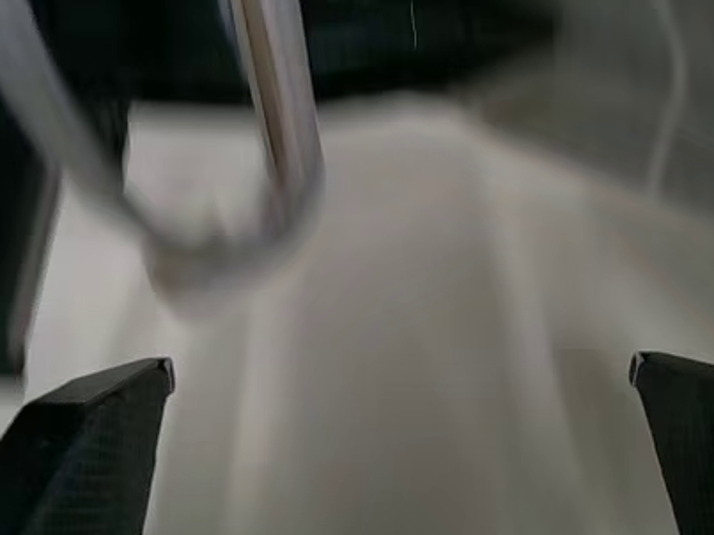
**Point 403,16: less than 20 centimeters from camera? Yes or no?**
Yes

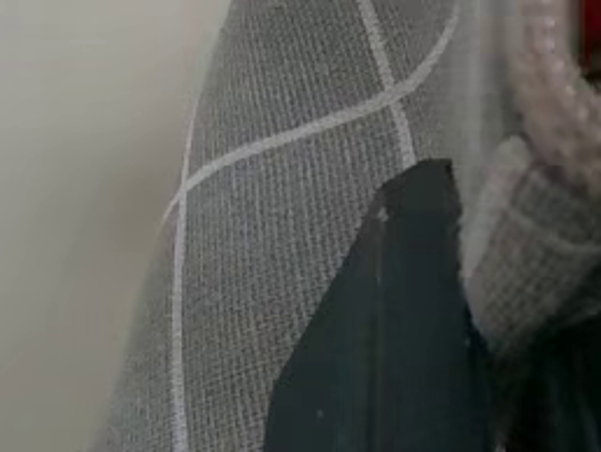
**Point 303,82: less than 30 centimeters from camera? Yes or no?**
Yes

